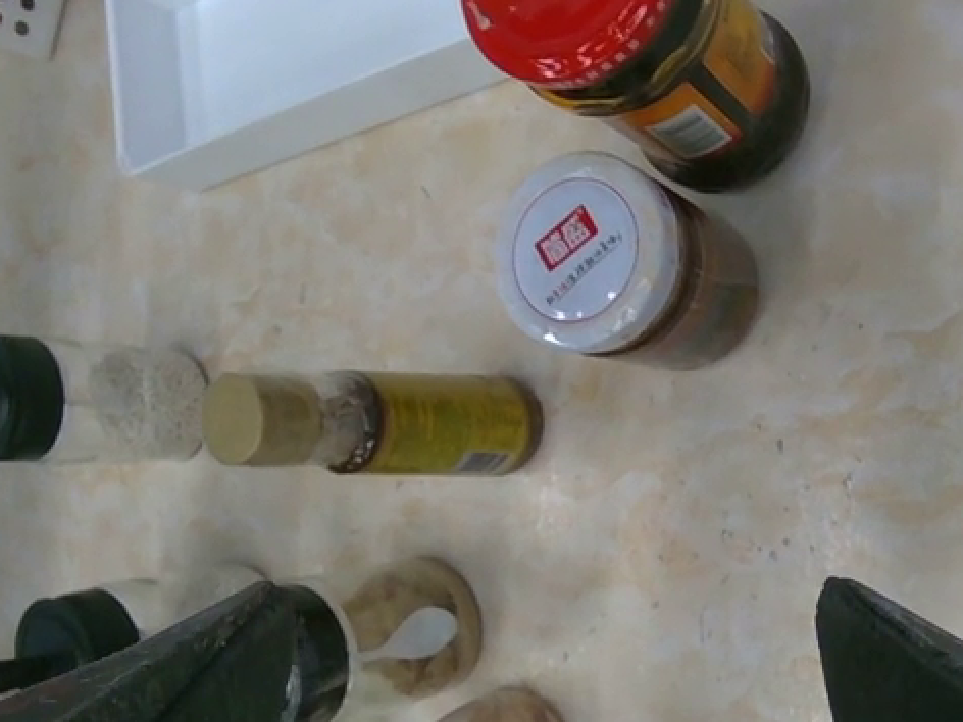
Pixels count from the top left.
Q: So how far away from us is the white stepped tray in this picture, in centimeters?
A: 46.4 centimeters
Q: need width of the brown jar at (629, 270)
Use centimeters.
A: 5.3 centimeters
Q: Please give distance of the red-capped jar at (657, 56) from the white stepped tray at (262, 66). Use centimeters.
A: 31.5 centimeters
Q: what depth is the brown jar at (629, 270) at
Use centimeters.
A: 26.3 centimeters
